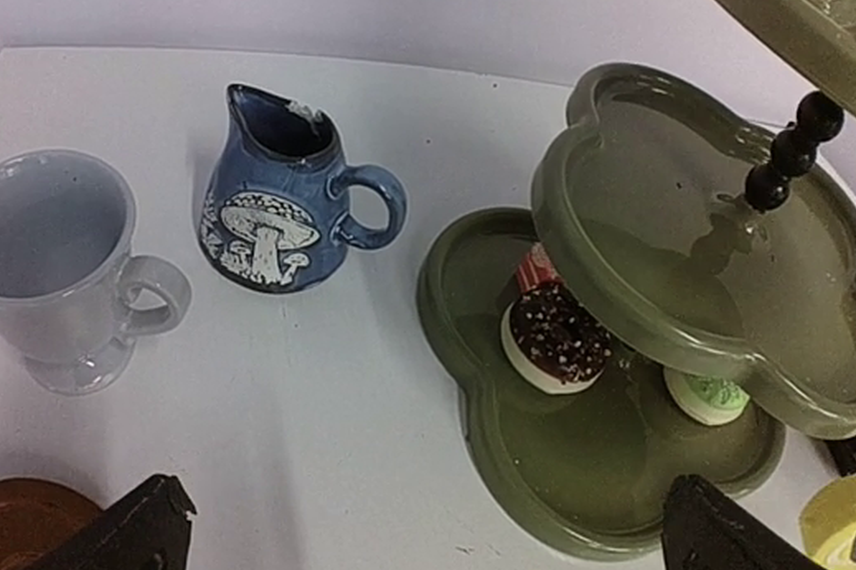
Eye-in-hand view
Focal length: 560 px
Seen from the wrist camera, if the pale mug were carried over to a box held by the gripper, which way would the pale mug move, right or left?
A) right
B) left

A)

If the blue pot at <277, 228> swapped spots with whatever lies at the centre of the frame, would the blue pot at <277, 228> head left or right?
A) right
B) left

A)

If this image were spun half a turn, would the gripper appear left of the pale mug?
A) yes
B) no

A)

